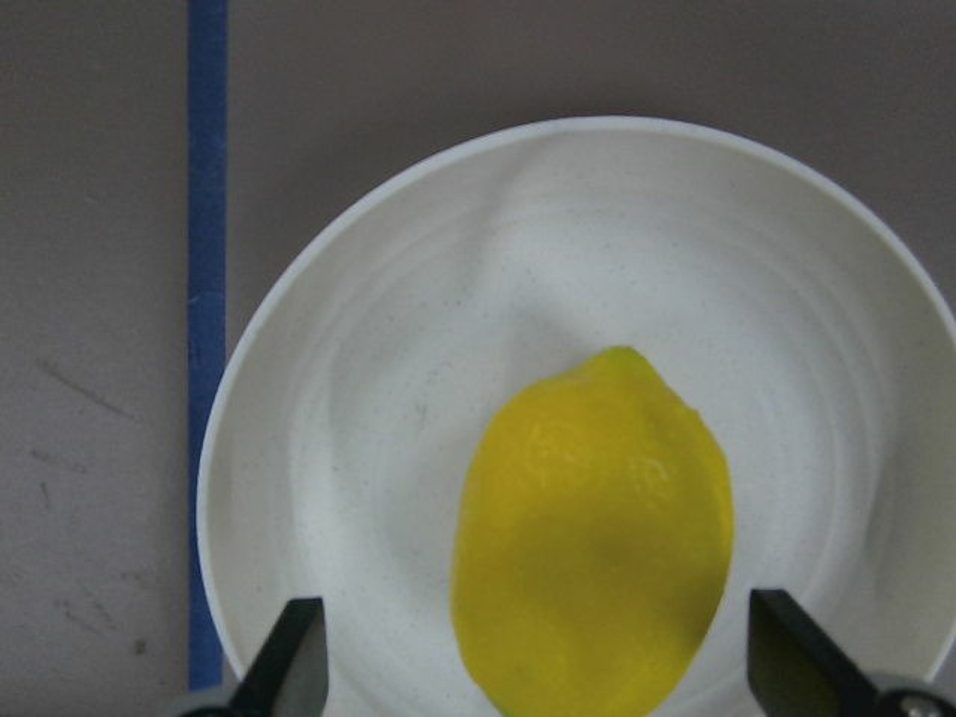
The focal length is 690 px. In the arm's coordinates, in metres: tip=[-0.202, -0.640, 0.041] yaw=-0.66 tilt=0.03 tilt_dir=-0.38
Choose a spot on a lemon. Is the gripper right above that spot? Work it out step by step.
Lemon: pixel (595, 537)
Going straight down, the gripper lands at: (532, 608)
Error right in the image: about 0.010 m
Error up in the image: about 0.024 m
Image right, in the arm's axes = (cos(yaw), sin(yaw)) = (cos(-0.66), sin(-0.66)) = (0.790, -0.613)
Image up, in the arm's axes = (-sin(yaw), cos(yaw)) = (0.613, 0.790)
Move = error right * image right + error up * image up = 0.010 * (0.790, -0.613) + 0.024 * (0.613, 0.790) = (0.023, 0.013) m
New position = tip + move = (-0.202, -0.640) + (0.023, 0.013) = (-0.179, -0.627) m
Distance to move = sqrt(0.023^2 + 0.013^2) = 0.026 m
Lined up (within 0.02 m)? 0.026 >= 0.02, so no
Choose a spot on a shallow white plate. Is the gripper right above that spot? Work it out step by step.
Shallow white plate: pixel (374, 374)
Going straight down, the gripper lands at: (532, 608)
Error right in the image: about -0.038 m
Error up in the image: about 0.051 m
Image right, in the arm's axes = (cos(yaw), sin(yaw)) = (cos(-0.66), sin(-0.66)) = (0.790, -0.613)
Image up, in the arm's axes = (-sin(yaw), cos(yaw)) = (0.613, 0.790)
Move = error right * image right + error up * image up = -0.038 * (0.790, -0.613) + 0.051 * (0.613, 0.790) = (0.001, 0.064) m
New position = tip + move = (-0.202, -0.640) + (0.001, 0.064) = (-0.201, -0.576) m
Distance to move = sqrt(0.001^2 + 0.064^2) = 0.064 m
Lined up (within 0.02 m)? 0.064 >= 0.02, so no
